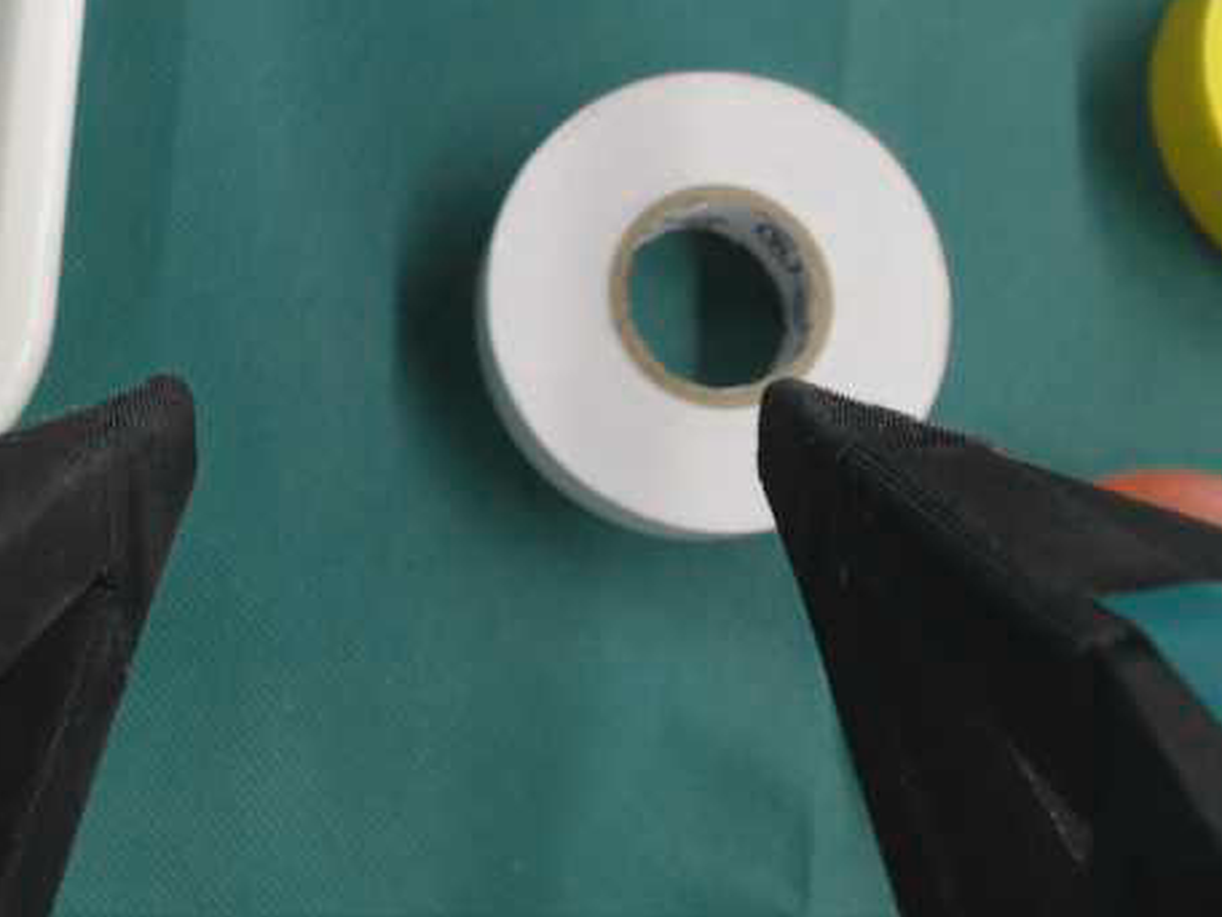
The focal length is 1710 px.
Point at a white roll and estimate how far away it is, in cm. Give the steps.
Position in the image: (746, 159)
Edges: (516, 437), (891, 159)
Span in the image = √((891 − 516)² + (437 − 159)²) = 467 px
Real span ≈ 7.7 cm
Depth = focal length × real span ÷ span in the image = 1710 × 7.7 ÷ 467 = 28.2 cm
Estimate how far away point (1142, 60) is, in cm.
30.7
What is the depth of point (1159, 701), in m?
0.088
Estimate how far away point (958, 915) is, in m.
0.119
